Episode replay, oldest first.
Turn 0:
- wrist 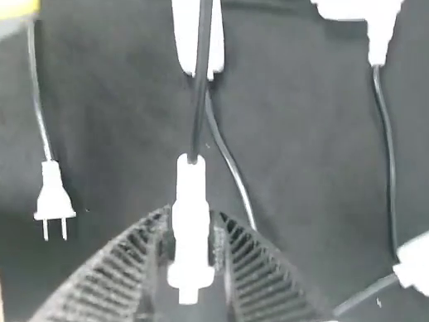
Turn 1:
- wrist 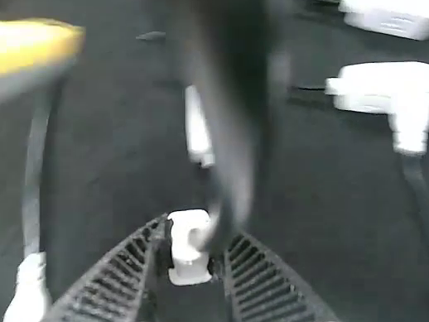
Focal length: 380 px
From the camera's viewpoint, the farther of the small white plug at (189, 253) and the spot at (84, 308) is the small white plug at (189, 253).
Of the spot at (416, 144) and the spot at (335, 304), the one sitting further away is the spot at (416, 144).
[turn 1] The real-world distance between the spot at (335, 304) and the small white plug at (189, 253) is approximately 13 centimetres.
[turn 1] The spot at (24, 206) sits 23 centimetres from the camera.
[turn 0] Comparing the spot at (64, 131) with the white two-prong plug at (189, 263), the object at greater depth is the spot at (64, 131).
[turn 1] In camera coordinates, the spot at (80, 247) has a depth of 22 centimetres.
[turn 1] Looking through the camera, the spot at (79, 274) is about 22 centimetres away.
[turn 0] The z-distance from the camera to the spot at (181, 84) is 27 centimetres.
